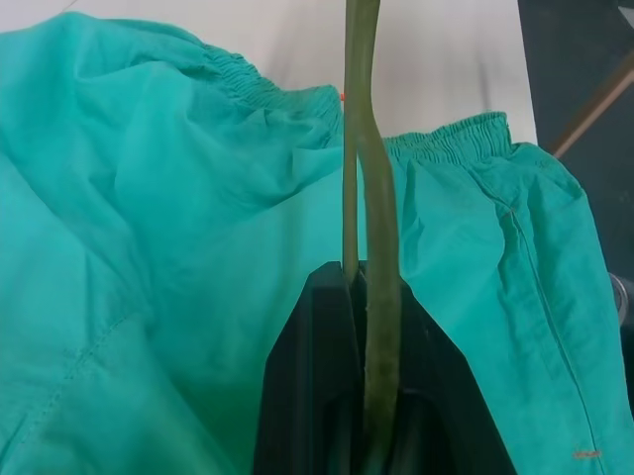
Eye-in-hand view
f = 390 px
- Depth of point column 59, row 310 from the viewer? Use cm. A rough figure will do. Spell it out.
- Thirteen centimetres
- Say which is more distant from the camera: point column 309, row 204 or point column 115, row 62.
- Point column 115, row 62
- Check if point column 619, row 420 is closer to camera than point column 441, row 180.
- Yep
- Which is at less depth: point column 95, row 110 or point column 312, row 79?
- Point column 95, row 110
